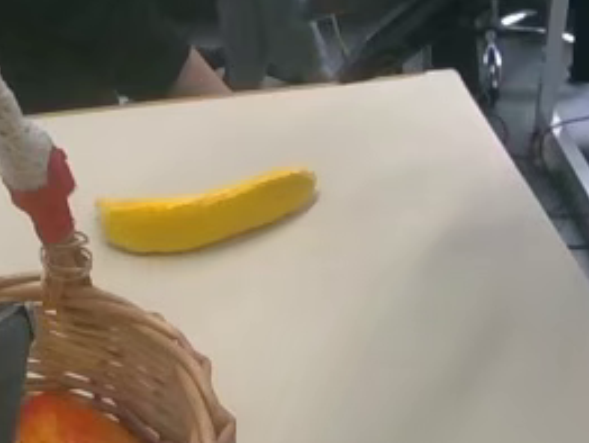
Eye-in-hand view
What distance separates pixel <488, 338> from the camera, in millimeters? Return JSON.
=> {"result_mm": 475}
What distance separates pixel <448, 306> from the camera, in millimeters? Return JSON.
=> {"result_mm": 504}
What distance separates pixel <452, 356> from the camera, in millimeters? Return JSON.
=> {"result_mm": 465}
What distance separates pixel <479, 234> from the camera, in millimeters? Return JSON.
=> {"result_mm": 569}
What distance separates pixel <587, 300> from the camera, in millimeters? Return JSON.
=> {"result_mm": 502}
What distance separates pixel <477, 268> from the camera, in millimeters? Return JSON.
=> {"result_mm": 535}
